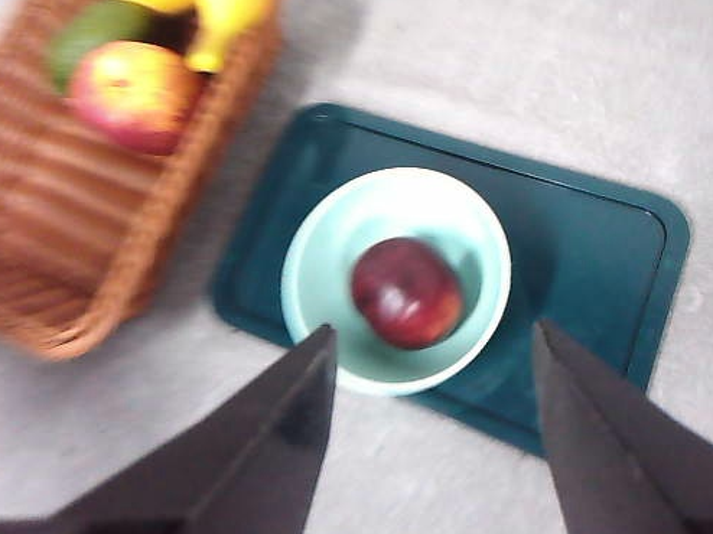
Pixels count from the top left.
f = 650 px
Compared with the fingertips, the plum at column 407, row 293 sits off to the side by 0.5 in to the left.
Projected onto the approach axis, the distance from the fingertips to the plum at column 407, row 293 comes to 7.4 in.
